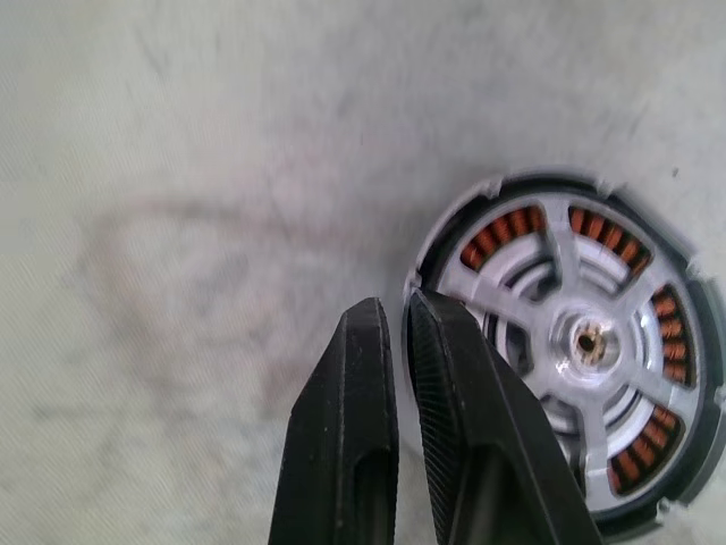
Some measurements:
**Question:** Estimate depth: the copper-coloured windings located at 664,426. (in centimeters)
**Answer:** 11 cm

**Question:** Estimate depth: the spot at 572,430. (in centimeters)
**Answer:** 11 cm

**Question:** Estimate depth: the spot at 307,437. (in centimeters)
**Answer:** 6 cm

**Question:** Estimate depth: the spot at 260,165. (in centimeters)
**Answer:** 14 cm

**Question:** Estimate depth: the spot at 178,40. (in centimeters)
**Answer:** 14 cm

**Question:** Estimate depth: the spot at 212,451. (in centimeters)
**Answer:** 12 cm

